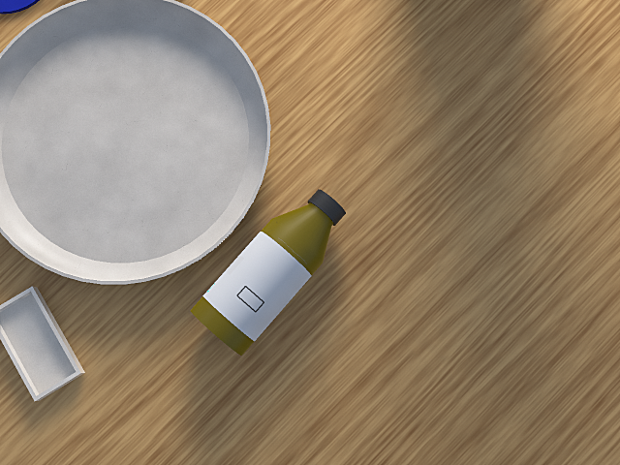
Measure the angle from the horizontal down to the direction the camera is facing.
81 deg
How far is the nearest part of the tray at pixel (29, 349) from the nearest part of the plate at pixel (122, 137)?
2.1 centimetres
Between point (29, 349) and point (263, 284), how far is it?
20.6 centimetres
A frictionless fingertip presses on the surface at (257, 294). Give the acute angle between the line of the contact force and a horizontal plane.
76 deg
